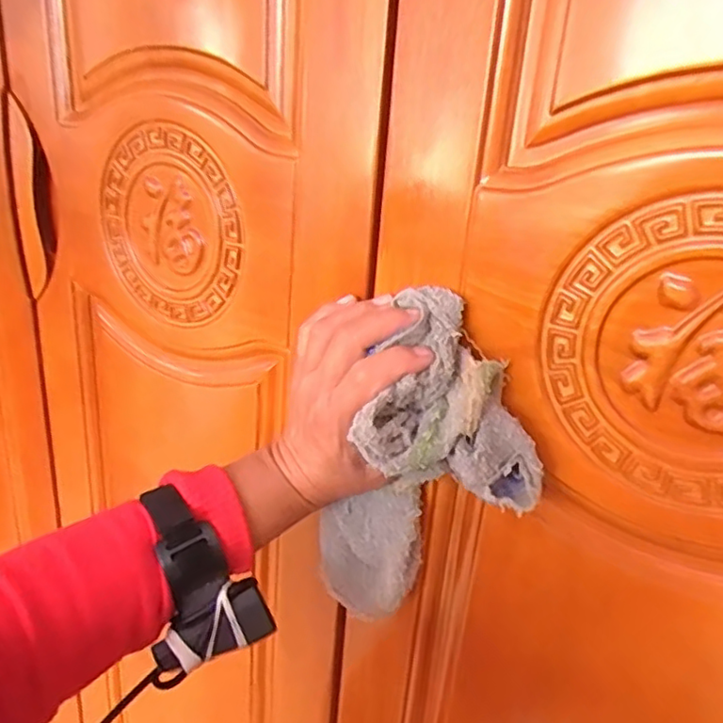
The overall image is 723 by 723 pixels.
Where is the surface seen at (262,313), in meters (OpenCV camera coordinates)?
(-0.077, -0.037, 0.486)

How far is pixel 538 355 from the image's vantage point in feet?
1.15

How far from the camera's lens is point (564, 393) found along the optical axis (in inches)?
13.69

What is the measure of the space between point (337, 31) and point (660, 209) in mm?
217

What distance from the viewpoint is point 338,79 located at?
15.18 inches

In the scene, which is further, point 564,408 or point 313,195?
point 313,195

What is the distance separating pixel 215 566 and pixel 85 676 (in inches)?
3.44

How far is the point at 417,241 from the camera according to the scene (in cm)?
37.2

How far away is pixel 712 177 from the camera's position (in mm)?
283

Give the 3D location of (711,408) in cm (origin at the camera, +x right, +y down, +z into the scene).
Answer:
(17.1, 2.3, 30.6)

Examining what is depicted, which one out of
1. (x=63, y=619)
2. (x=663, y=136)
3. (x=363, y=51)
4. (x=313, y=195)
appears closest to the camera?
(x=663, y=136)

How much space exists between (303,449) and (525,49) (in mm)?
255

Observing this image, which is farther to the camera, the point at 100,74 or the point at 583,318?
the point at 100,74

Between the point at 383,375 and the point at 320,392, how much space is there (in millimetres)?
48

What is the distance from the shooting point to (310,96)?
0.40m

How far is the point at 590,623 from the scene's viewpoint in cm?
38.6

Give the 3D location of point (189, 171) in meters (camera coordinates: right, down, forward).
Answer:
(-0.135, -0.149, 0.490)

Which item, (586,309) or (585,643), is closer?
(586,309)

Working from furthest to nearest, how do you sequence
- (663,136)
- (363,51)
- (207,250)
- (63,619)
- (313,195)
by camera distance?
(207,250), (313,195), (363,51), (63,619), (663,136)

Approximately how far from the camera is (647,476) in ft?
1.09

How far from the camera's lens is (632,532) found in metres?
0.35

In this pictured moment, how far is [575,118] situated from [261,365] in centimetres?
29.9

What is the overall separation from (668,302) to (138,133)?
0.39 metres
